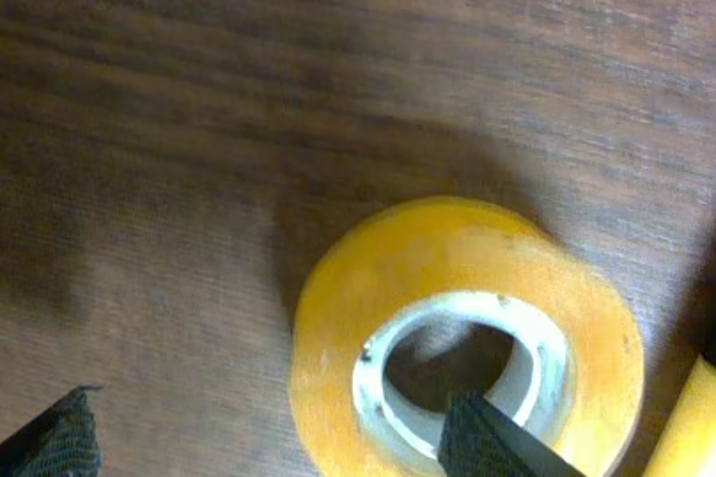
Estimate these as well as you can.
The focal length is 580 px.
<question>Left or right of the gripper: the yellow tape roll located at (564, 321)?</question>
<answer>right</answer>
